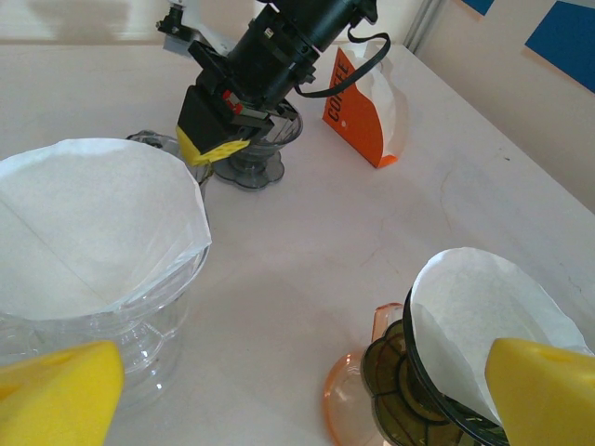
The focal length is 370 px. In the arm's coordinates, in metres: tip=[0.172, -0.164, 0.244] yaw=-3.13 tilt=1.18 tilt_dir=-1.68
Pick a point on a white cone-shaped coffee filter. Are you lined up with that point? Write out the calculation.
White cone-shaped coffee filter: pixel (88, 218)
Where the gripper would land if lowered straight down: below the picture
Error right in the picture ≈ -0.099 m
Error up in the picture ≈ 0.099 m
Picture right, in the arm's axes = (cos(yaw), sin(yaw)) = (cos(-3.13), sin(-3.13)) = (-1.000, -0.012)
Picture up, in the arm's axes = (-sin(yaw), cos(yaw)) = (0.012, -1.000)
Move = error right · picture right + error up · picture up = -0.099 · (-1.000, -0.012) + 0.099 · (0.012, -1.000) = (0.100, -0.098) m
New position = tip + move = (0.172, -0.164) + (0.100, -0.098) = (0.272, -0.262) m
Length of the move = √(0.100² + (-0.098)²) = 0.140 m
Lined up (within 0.02 m)? 0.140 ≥ 0.02, so no
